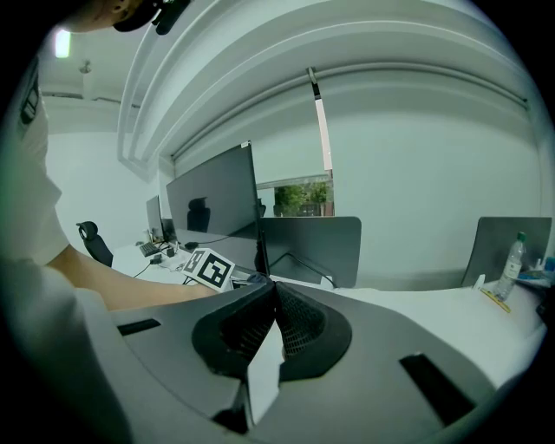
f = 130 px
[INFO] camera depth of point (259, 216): 327 mm
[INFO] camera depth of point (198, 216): 464 mm
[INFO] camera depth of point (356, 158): 521 mm
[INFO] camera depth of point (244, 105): 725 mm
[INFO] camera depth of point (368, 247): 557 mm
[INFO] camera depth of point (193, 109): 730 mm
